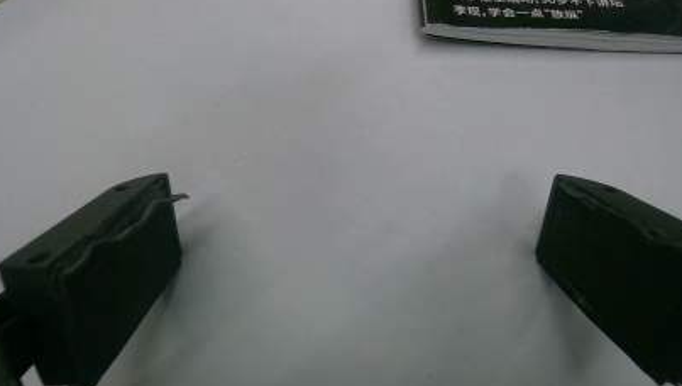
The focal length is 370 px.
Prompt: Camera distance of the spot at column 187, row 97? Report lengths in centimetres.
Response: I'd estimate 11.4 centimetres.

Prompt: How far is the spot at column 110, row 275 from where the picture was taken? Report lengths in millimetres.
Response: Maybe 62 millimetres.

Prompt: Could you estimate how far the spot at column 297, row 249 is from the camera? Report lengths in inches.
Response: 3.8 inches.

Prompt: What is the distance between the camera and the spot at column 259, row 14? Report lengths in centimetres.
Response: Its depth is about 12.9 centimetres.

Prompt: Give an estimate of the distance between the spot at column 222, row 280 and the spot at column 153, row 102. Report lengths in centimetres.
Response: Just about 6.1 centimetres.

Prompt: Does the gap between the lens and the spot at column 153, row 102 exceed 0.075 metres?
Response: yes

